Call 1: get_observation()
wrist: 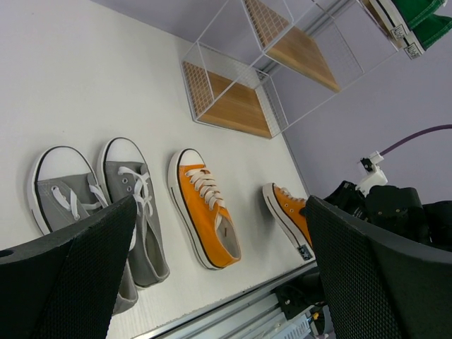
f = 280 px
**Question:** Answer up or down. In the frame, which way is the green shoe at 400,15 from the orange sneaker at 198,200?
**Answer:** Up.

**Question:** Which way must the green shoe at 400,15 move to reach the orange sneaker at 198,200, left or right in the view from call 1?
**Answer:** Left.

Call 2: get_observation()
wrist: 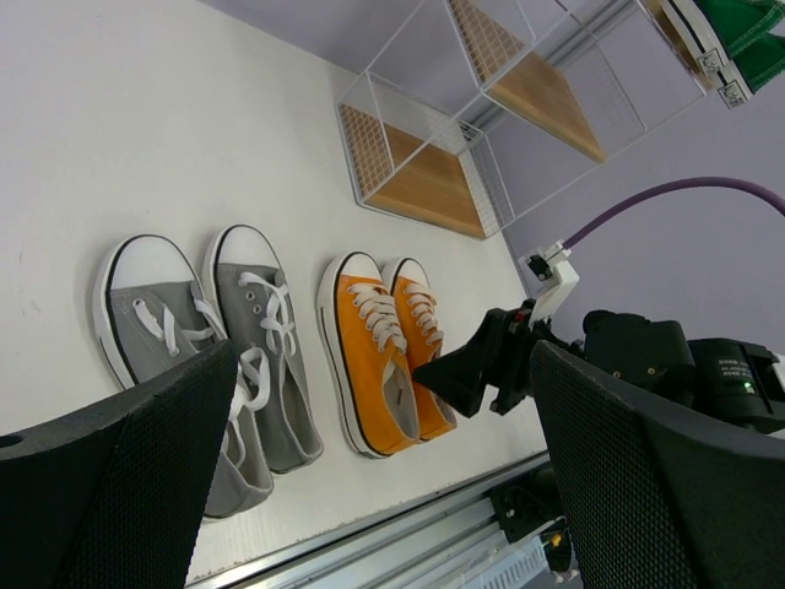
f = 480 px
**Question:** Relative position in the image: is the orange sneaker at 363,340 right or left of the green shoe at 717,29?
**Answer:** Left.

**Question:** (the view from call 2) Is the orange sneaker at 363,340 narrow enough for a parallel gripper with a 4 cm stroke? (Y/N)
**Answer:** N.

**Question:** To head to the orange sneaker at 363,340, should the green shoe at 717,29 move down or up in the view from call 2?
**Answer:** Down.

